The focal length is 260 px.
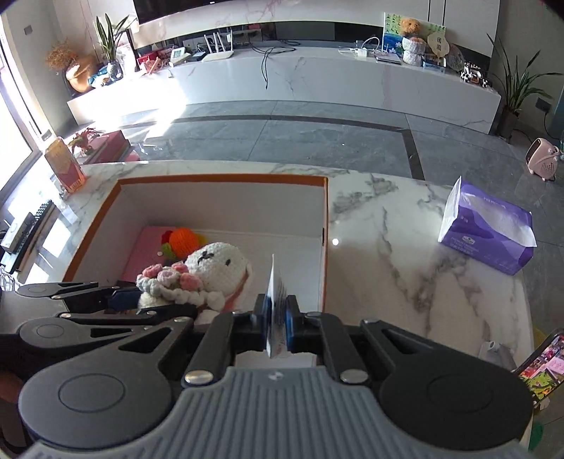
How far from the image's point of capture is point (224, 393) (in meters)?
0.051

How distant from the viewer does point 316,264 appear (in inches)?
15.55

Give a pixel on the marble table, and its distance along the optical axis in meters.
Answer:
(405, 247), 0.412 meters

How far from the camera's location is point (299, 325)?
9.5 cm

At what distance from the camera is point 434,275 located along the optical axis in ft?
1.230

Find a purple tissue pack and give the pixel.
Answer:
(486, 237)

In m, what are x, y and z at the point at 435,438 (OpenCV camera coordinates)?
(0.030, 0.039, 0.034)

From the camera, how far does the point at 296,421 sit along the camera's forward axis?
4.4 centimetres

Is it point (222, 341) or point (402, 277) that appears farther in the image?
point (402, 277)

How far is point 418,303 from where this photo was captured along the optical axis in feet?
1.136

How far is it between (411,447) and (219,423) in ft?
0.124

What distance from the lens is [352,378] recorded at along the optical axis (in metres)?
0.056

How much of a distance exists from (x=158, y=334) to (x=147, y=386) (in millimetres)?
31

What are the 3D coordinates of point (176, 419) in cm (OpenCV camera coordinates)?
(-2.2, 3.6, 4.1)

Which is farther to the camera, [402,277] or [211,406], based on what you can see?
[402,277]

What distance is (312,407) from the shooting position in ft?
0.156

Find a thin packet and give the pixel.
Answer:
[275, 310]

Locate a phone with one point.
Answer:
(539, 363)

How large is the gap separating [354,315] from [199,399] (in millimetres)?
321
